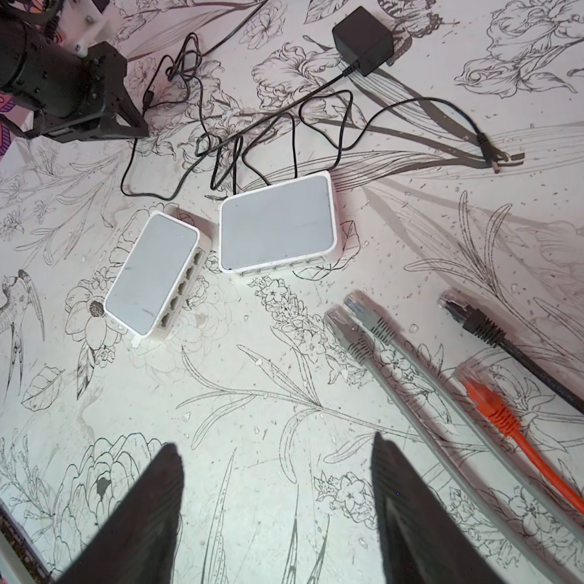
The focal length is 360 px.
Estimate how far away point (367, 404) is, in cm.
25.4
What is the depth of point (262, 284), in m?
0.32
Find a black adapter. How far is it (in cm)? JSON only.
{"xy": [365, 44], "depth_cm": 32.5}
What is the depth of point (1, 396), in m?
0.39
